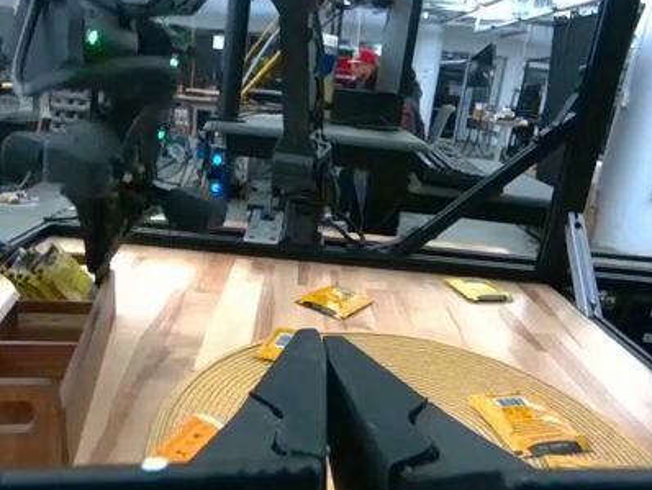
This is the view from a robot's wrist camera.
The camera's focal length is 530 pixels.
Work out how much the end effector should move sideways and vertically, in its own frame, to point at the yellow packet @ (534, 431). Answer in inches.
You'd move 7.5 in to the right and 8.3 in down.
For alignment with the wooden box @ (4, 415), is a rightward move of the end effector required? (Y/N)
N
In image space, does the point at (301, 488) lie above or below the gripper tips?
The point at (301, 488) appears below the gripper tips in the image.
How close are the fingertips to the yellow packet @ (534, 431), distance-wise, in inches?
It's 14.8 in.
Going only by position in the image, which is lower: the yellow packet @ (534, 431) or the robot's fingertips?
The yellow packet @ (534, 431) is lower in the image.
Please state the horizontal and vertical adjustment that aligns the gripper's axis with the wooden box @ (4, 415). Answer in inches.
To center the wooden box @ (4, 415) on the tool axis, the gripper moves 7.0 in to the left and 5.5 in down.
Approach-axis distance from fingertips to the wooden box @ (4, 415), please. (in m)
Estimated 0.172 m.
